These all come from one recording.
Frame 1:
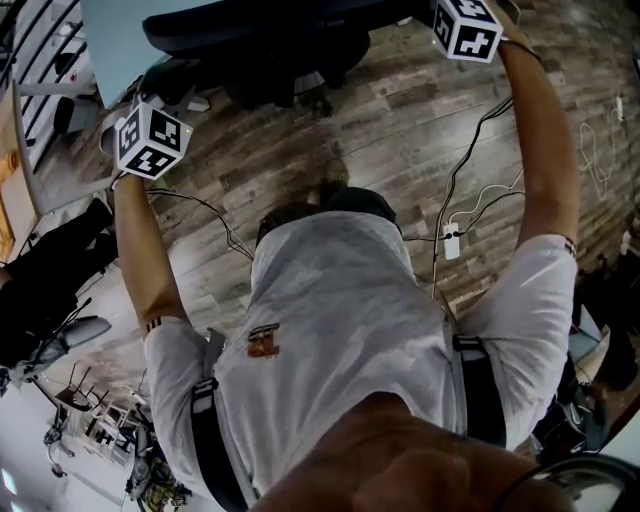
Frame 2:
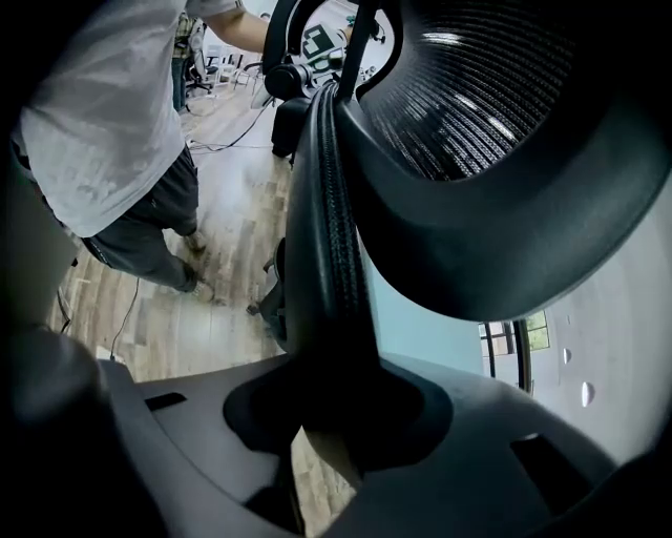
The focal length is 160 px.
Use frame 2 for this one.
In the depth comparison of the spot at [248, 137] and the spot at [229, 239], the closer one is the spot at [229, 239].
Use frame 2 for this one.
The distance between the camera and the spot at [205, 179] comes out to 1.124 meters.
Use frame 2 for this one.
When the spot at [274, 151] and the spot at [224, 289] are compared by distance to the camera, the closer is the spot at [224, 289].
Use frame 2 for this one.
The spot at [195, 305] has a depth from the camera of 0.808 meters.
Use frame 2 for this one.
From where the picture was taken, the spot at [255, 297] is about 0.998 meters away.
